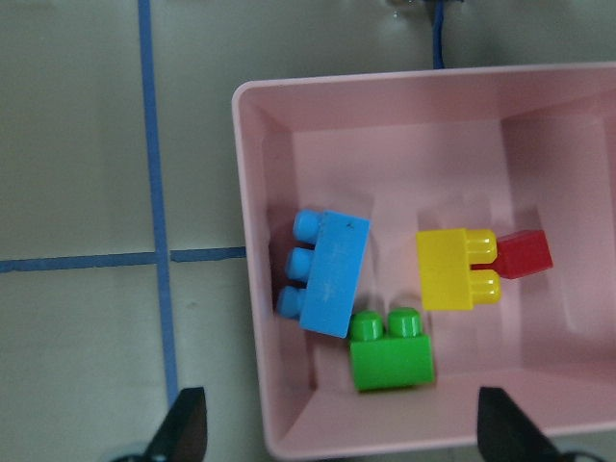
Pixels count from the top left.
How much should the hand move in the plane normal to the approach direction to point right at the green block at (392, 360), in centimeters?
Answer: 5.2 right and 6.3 down
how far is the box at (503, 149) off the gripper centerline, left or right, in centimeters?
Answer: 15.9 right
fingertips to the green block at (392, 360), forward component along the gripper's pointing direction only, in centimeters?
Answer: 18.4
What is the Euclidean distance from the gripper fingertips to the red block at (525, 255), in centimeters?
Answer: 24.9
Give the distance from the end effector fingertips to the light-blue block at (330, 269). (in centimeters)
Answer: 18.3
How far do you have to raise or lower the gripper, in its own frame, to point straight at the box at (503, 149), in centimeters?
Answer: 10.6 up
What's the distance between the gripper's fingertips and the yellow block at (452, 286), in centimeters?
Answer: 20.9
